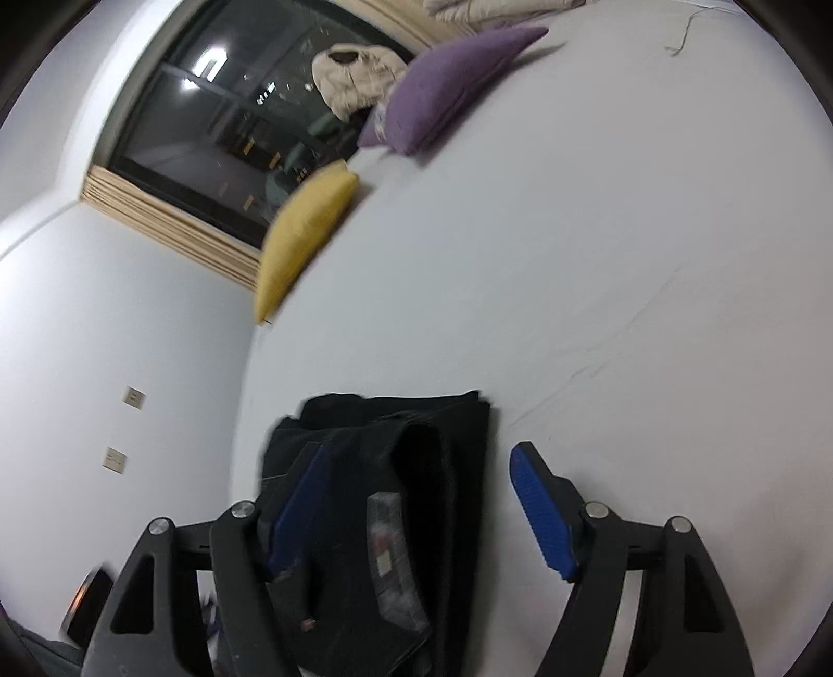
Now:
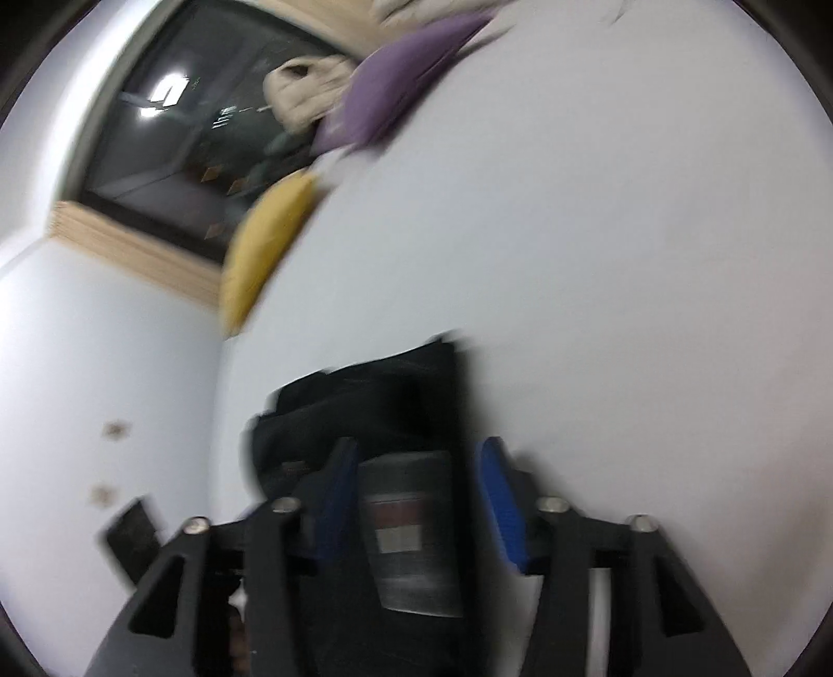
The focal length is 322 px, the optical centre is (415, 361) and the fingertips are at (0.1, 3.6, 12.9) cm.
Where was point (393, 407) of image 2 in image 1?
[418, 445]
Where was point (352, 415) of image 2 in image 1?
[375, 447]
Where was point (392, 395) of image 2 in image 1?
[419, 438]
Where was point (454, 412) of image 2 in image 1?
[480, 468]
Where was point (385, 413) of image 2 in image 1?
[410, 450]
